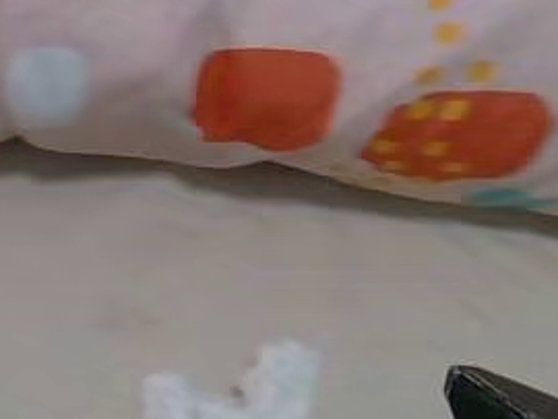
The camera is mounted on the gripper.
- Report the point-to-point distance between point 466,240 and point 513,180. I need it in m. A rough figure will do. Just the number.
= 0.06
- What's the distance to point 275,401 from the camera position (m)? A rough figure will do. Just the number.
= 0.36
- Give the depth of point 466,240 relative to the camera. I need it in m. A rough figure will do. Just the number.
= 0.44
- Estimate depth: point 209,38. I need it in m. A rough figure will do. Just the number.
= 0.34
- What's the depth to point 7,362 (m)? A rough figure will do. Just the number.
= 0.36
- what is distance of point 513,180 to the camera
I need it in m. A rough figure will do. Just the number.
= 0.39
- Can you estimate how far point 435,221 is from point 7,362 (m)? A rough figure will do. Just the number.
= 0.22
